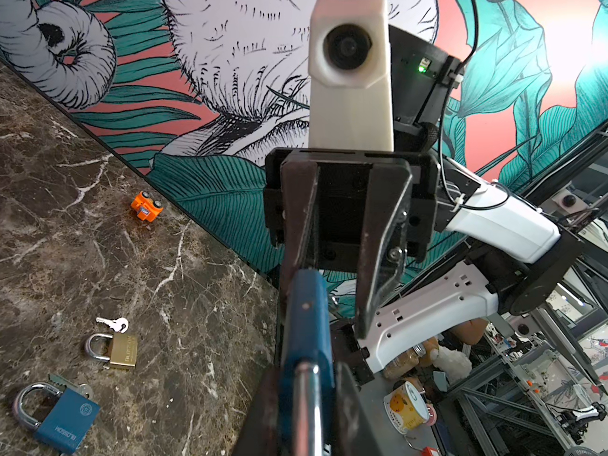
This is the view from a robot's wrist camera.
The distance from the camera to pixel column 442, row 55 is 8.2 inches.
Measured in 3D, the distance from pixel column 442, row 55 to pixel column 227, row 385 is 17.2 inches.
Looking through the camera, pixel column 353, row 62 is about 5.4 inches away.
The camera is separated from pixel column 321, row 354 by 3.2 inches.
